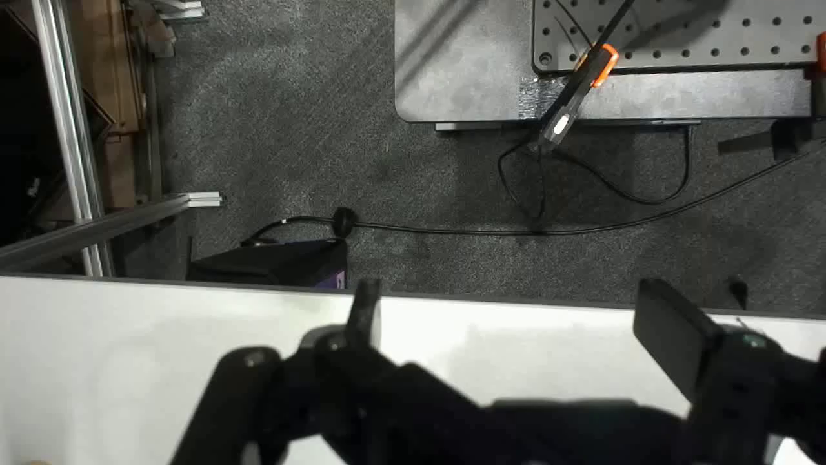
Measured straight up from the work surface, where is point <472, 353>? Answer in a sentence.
It's 0.0 cm up.

